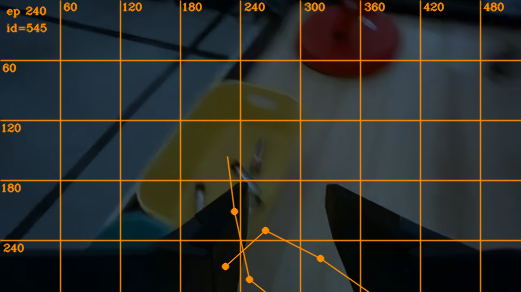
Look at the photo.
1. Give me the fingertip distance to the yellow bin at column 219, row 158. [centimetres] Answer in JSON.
{"answer_cm": 18.2}
